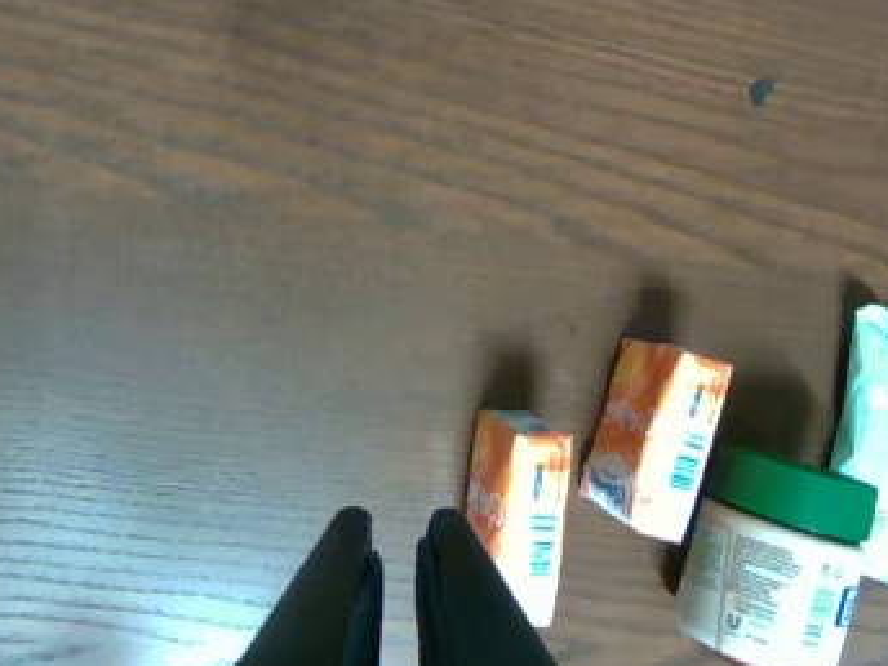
How far back from the lens is the orange pack @ (651, 447) in inches? No need to be exact. Reply in plain English.
Answer:
About 13in from the camera.
Judging by the image, how wide do you think the orange pack @ (651, 447) is in inches? No need to be exact. Reply in plain English.
Answer:
My estimate is 2in.
The orange pack @ (651, 447) — real length in inches? No need to be exact. Reply in plain English.
Answer:
It's 3in long.
